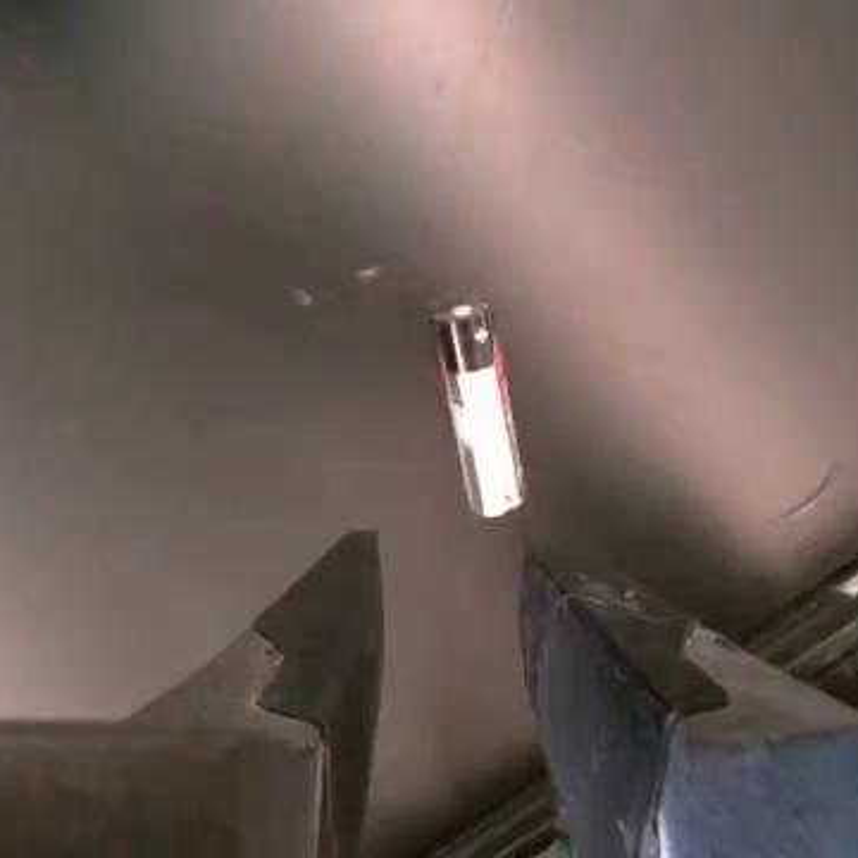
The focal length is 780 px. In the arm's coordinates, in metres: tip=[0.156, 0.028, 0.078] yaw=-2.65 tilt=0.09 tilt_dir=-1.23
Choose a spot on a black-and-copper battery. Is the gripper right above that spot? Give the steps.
Black-and-copper battery: at (463, 322)
Going straight down, the gripper lands at: (405, 415)
Error right in the image ≈ 0.014 m
Error up in the image ≈ 0.023 m
Image right, in the arm's axes = (cos(yaw), sin(yaw)) = (cos(-2.65), sin(-2.65)) = (-0.882, -0.472)
Image up, in the arm's axes = (-sin(yaw), cos(yaw)) = (0.472, -0.882)
Move = error right · image right + error up · image up = 0.014 · (-0.882, -0.472) + 0.023 · (0.472, -0.882) = (-0.001, -0.027) m
Goal = tip + move = (0.156, 0.028) + (-0.001, -0.027) = (0.155, 0.001) m
Length of the move = √((-0.001)² + (-0.027)²) = 0.027 m
Lined up (within 0.02 m)? 0.027 ≥ 0.02, so no
